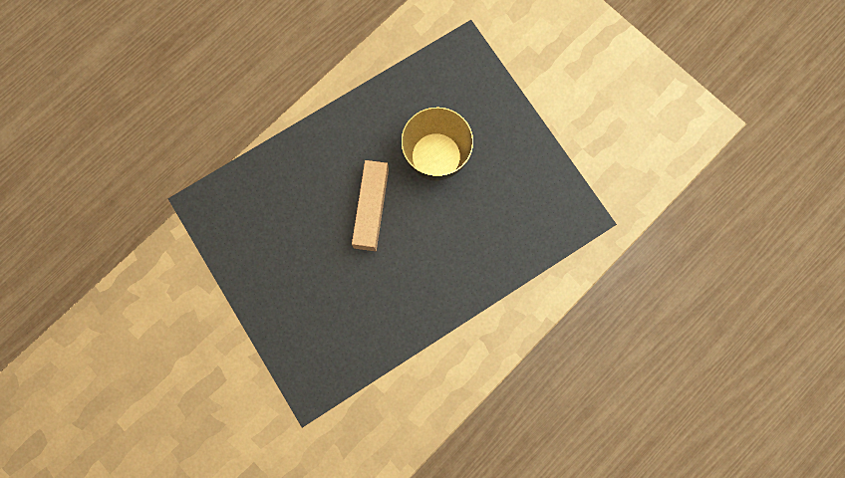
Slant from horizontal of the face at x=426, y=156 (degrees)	0
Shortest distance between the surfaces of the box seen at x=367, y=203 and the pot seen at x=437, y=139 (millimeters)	30
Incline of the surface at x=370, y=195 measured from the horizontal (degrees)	0
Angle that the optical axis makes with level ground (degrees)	79
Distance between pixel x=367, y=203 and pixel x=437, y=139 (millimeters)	165
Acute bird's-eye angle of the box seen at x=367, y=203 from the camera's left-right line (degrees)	82
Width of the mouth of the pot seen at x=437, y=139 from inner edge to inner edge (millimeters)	106
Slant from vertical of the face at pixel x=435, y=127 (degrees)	17
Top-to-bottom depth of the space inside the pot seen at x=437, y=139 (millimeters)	74
